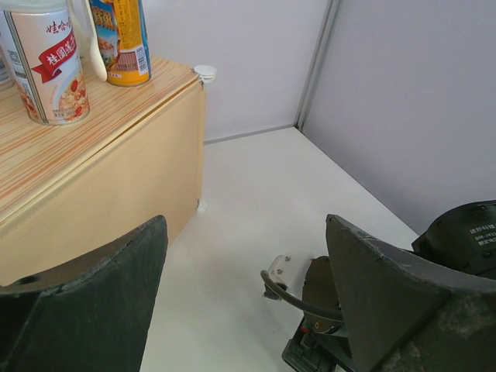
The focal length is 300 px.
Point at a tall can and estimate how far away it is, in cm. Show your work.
Location: (118, 18)
Edges: (98, 45), (146, 37)
Size in pixels = √((146 − 98)² + (45 − 37)²) = 49 px
True size ≈ 6.1 cm
Distance from the camera = focal length × true size / size in pixels = 300 × 6.1 / 49 = 37.3 cm
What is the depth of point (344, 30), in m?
0.813
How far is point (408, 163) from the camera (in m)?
0.762
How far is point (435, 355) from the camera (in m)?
0.066
